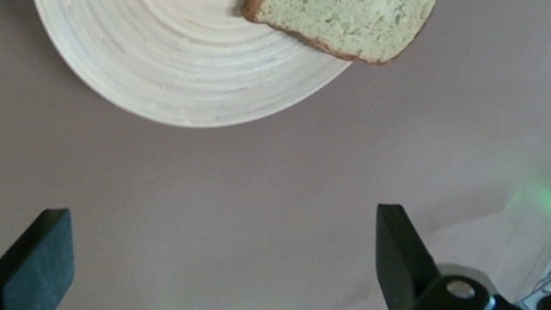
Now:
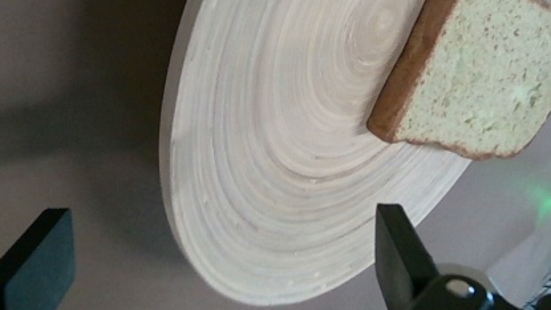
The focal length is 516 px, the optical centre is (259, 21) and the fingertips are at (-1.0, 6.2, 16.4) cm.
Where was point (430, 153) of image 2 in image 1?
[305, 49]
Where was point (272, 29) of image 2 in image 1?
out of view
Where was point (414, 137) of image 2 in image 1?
[275, 22]
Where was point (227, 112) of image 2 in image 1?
out of view
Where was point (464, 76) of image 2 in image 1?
out of view
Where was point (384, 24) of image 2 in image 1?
out of view
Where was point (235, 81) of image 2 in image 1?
out of view
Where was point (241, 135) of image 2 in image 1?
out of view
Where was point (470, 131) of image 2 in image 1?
[331, 30]
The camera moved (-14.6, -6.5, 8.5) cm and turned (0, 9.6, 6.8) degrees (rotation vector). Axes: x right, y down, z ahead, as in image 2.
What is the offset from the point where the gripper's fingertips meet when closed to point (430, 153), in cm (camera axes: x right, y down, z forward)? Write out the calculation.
In image 1: (305, 49)
Lens distortion: small
With the camera's turn undone = (305, 49) rotated by (0, -9.6, -6.8) degrees = (222, 48)
Disparity in x = 222 - 430 = -208 px
Pixels from centre = 222 - 259 = -37 px
Depth = (focal length * move right - pixels from centre * move ahead) / disparity = (516 * (-14.6) - (-37) * 8.5) / (-208) = (-7533.6 - (-314.5)) / (-208) = -7219.1 / (-208) = 34.7 cm
Right of the camera = (x - centre x) * depth / focal length = (430 - 259) * 34.7 / 516 = 11.5 cm
Down from the camera = (y - centre y) * depth / focal length = (153 - 21) * 34.7 / 516 = 8.9 cm
Offset = (right, down, depth) - fingertips = (11.5, 8.9, 34.7) - (-1.0, 6.2, 16.4) = (12.5, 2.7, 18.3) cm
Between the fingers? no
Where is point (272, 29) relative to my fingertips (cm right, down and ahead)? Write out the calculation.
In image 1: out of view, so can't triangulate
Depth ~ 21.6 cm
Right of the camera = (x - centre x) * depth / focal length = (272 - 259) * 21.6 / 516 = 0.5 cm
Down from the camera = (y - centre y) * depth / focal length = (29 - 21) * 21.6 / 516 = 0.3 cm
Offset = (right, down, depth) - fingertips = (0.5, 0.3, 21.6) - (-1.0, 6.2, 16.4) = (1.5, -5.9, 5.2) cm
Between the fingers? no
